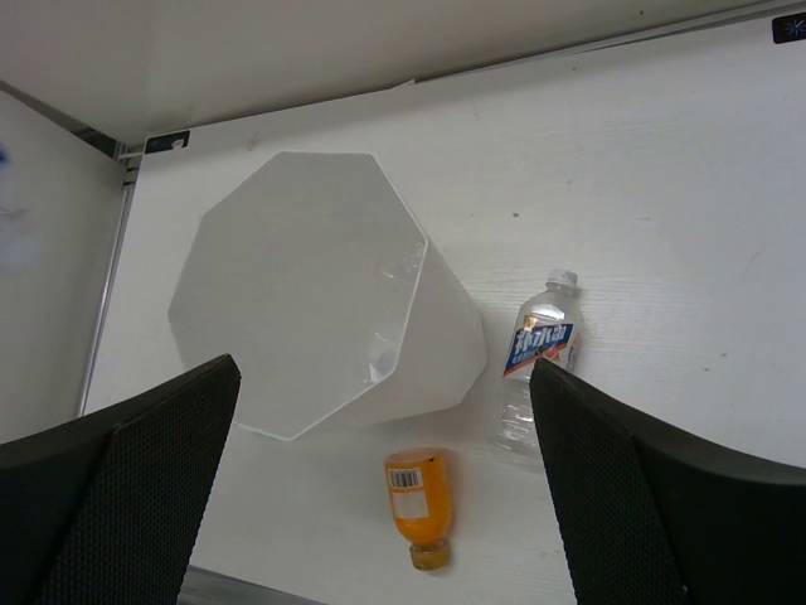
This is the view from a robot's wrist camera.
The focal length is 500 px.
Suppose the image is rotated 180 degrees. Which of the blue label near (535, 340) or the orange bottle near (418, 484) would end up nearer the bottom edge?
The blue label
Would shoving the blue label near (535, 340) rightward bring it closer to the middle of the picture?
No
